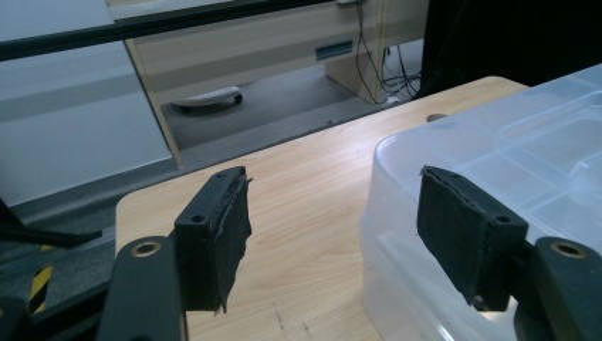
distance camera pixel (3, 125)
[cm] 110.5 cm
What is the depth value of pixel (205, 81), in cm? 137.3 cm
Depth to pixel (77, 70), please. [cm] 111.3 cm
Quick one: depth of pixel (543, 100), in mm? 260 mm
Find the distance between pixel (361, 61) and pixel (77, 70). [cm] 132.0 cm
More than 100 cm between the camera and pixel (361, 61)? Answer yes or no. yes
